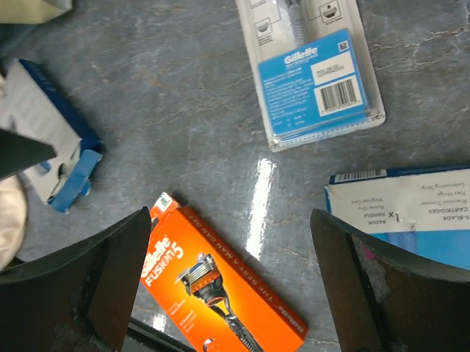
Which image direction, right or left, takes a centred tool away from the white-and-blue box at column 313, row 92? left
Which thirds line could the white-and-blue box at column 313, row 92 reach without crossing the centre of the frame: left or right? right
